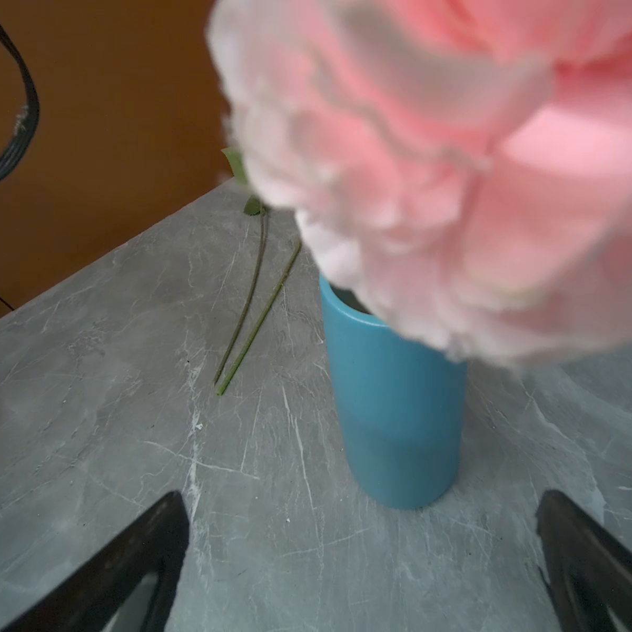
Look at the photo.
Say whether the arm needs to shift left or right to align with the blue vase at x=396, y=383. I'd say right.
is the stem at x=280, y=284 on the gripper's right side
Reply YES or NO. NO.
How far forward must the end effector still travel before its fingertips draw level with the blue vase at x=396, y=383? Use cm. Still 7.4 cm.
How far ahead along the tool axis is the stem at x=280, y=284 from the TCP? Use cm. It's 39.3 cm.
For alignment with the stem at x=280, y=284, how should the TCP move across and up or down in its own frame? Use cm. Move the gripper 10.7 cm to the left and 11.0 cm down.
